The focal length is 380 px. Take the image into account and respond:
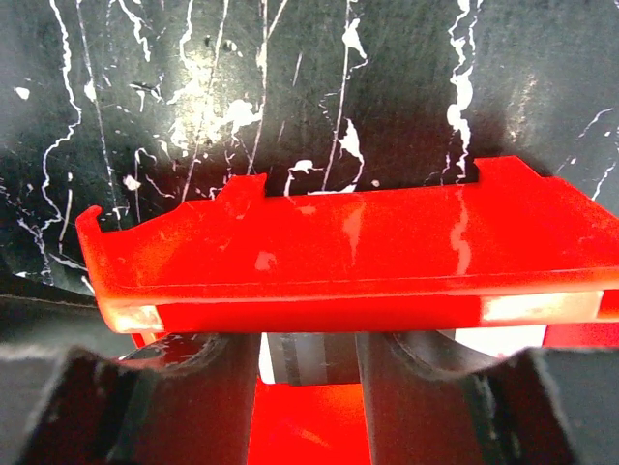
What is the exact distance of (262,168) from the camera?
0.482 ft

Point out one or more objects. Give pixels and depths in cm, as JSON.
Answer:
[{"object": "red tray", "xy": [338, 247], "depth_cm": 10.3}, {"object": "credit cards", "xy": [313, 362], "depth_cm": 17.6}]

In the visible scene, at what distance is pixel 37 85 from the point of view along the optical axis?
0.454 feet

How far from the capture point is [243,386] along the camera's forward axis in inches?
4.12

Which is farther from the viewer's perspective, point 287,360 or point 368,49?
point 287,360

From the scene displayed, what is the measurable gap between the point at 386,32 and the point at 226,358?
0.11 meters

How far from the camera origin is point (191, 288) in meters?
0.09

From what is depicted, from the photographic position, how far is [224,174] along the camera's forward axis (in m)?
0.15

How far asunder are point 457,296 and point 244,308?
4.5 cm

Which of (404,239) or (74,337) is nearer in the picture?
(404,239)

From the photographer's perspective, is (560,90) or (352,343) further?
(352,343)

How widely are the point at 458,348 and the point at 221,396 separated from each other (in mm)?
51

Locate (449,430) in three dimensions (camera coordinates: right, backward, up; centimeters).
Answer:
(2.0, -5.6, -2.9)

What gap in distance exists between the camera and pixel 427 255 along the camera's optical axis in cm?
9.6

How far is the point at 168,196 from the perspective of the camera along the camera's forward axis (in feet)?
0.51

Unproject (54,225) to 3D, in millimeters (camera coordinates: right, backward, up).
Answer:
(-116, -168, 5)

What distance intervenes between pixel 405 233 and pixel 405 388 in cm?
5.0

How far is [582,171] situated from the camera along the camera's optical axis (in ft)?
0.45
